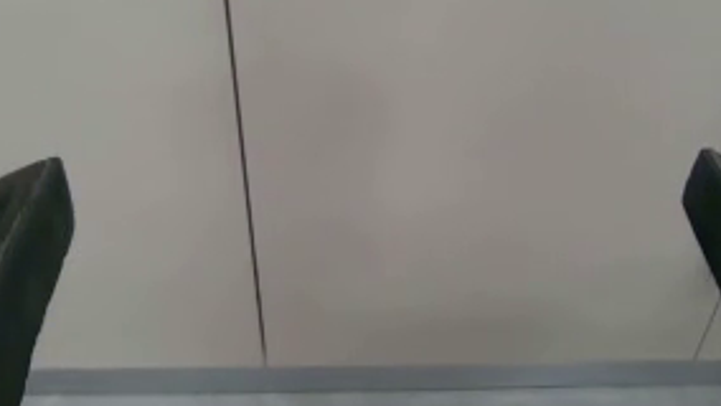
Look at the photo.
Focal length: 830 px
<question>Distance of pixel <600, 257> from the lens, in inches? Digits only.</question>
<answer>27.2</answer>
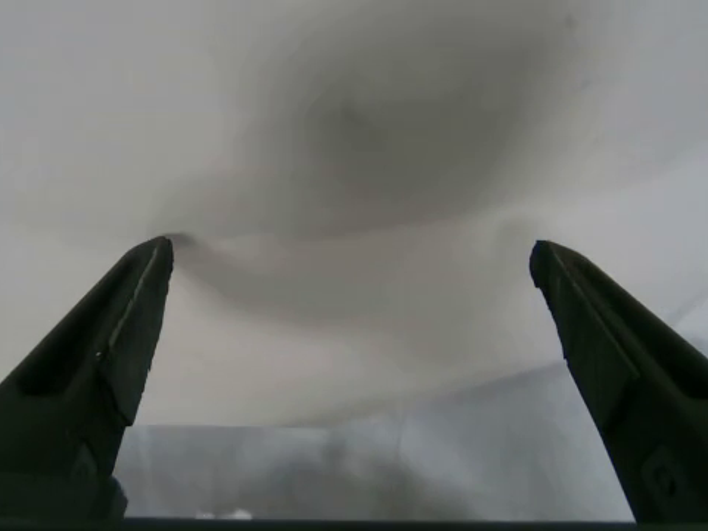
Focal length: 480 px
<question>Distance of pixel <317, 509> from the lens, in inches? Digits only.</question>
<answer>29.1</answer>
